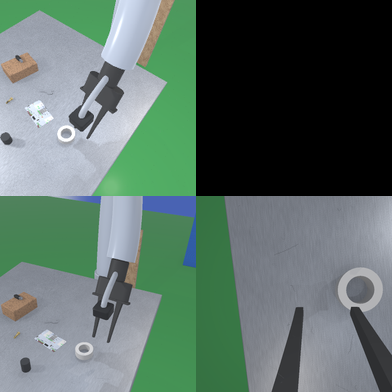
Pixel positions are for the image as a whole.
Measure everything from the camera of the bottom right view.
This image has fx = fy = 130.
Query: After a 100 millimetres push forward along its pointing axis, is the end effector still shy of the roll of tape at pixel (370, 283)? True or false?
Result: false
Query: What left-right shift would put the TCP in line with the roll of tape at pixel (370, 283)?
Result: Estimate: 57 millimetres to the right.
